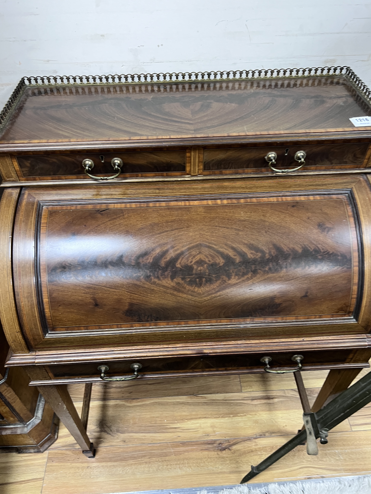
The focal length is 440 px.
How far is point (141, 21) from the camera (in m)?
1.139
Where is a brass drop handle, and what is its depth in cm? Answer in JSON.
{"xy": [123, 378], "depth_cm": 98.3}
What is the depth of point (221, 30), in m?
1.165
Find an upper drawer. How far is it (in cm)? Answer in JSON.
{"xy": [102, 164], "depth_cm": 92.3}
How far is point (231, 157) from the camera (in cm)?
93.1
